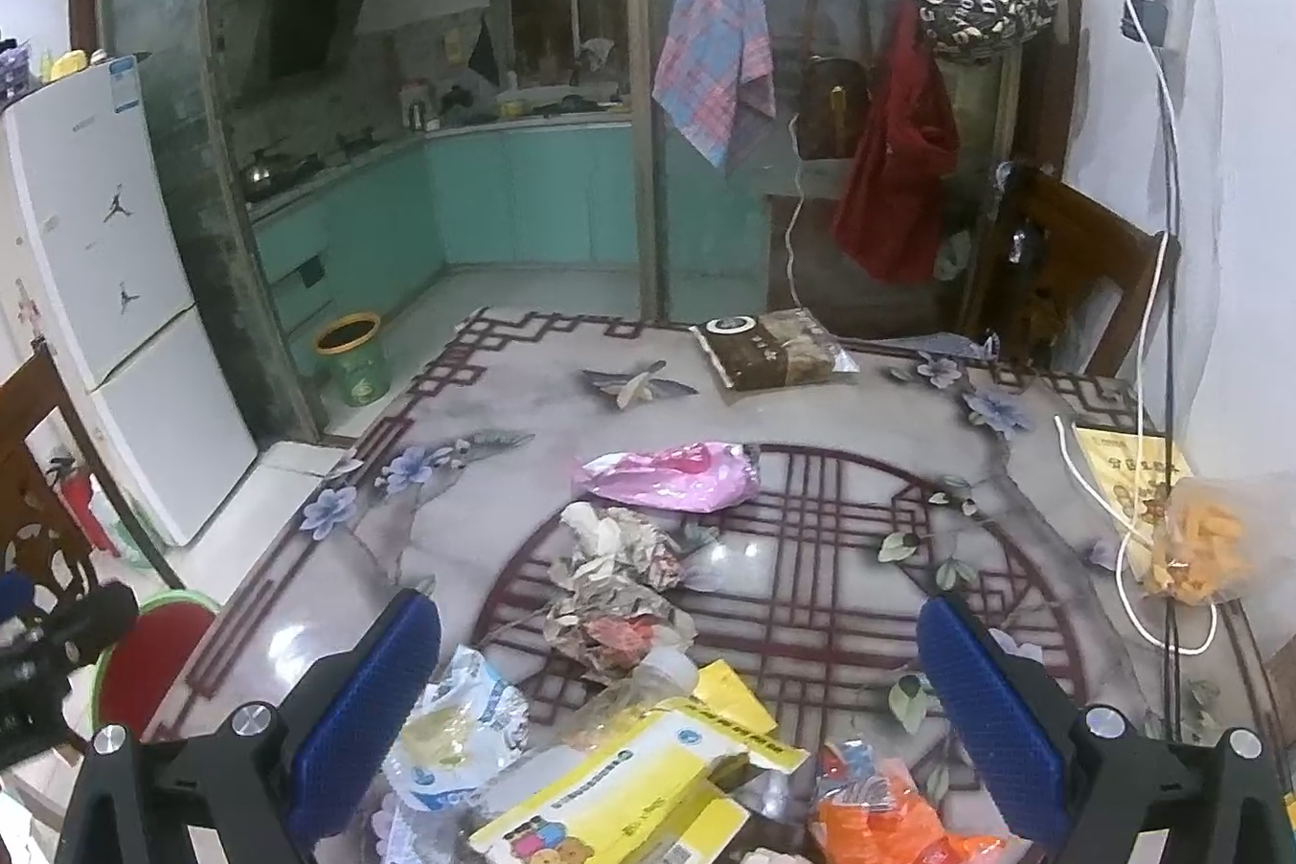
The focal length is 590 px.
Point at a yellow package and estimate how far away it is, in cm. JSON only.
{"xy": [717, 690], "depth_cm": 30.9}
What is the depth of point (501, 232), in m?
2.686
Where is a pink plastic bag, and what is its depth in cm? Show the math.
Position in the image: (702, 477)
Edges: (588, 491), (757, 470)
Size in pixels = sqrt((757 - 588)^2 + (491 - 470)^2) = 170 px
Actual size ≈ 13.6 cm
Distance from the camera = focal length * actual size / size in pixels = 590 * 13.6 / 170 = 47.2 cm
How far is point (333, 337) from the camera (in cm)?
190.6
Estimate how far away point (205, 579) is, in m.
1.274
